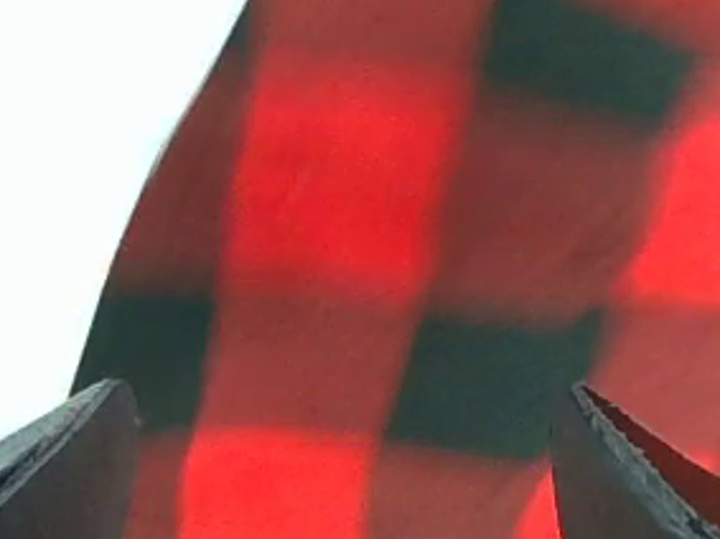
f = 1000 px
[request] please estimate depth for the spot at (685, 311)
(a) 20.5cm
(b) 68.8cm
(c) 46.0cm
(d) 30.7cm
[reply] a
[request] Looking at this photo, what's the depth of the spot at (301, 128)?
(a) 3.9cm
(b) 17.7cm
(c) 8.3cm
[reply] b
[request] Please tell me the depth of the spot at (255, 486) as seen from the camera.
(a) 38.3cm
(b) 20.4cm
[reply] b
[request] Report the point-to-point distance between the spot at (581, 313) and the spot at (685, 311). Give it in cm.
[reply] 2.3cm.
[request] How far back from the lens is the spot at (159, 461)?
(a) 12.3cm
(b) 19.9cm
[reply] b
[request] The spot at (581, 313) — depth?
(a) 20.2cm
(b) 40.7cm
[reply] a
